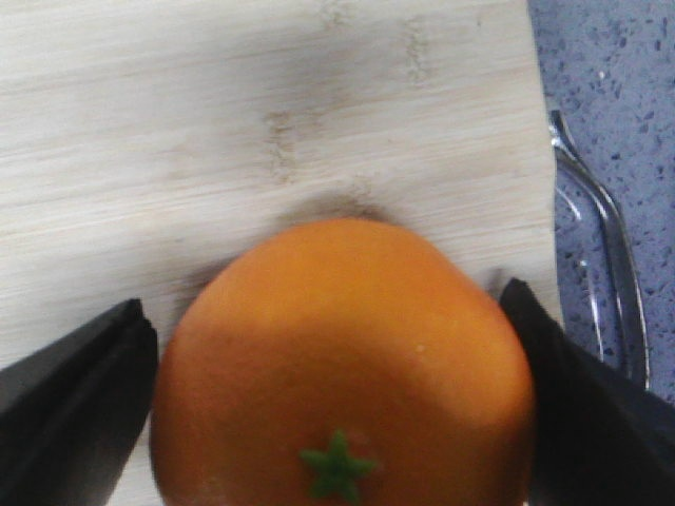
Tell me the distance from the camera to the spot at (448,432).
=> roughly 7.9 cm
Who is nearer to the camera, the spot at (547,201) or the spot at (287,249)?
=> the spot at (287,249)
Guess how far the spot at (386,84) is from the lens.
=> roughly 13.5 cm
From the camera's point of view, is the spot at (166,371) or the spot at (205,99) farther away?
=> the spot at (205,99)
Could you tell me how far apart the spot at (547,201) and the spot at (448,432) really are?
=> roughly 7.8 cm
